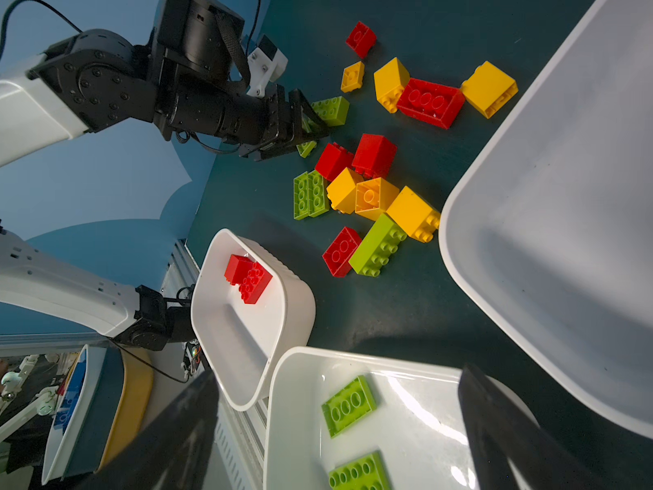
Which should a helper touch first if told to work through the objects from left to right in this photo, the yellow brick at x=391, y=77 or the yellow lego at x=489, y=87?
=> the yellow brick
Starting at the middle of the photo, does the path to the yellow lego at x=489, y=87 head away from or towards the left border?
=> away from
